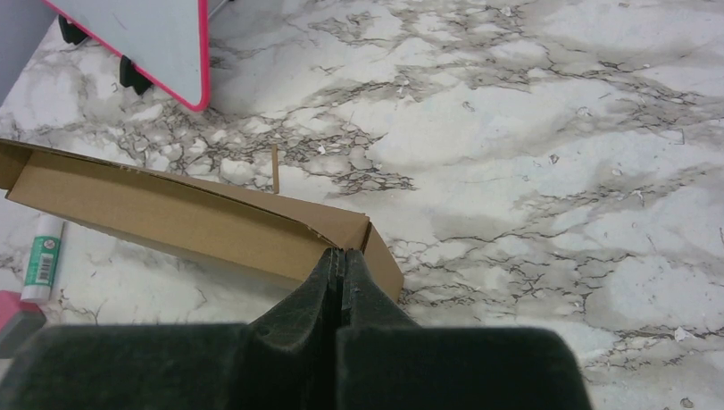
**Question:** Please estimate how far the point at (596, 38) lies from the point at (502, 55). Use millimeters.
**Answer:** It comes to 73 mm.

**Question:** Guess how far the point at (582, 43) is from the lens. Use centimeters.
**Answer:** I'd estimate 31.4 cm.

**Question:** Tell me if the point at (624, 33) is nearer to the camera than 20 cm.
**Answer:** no

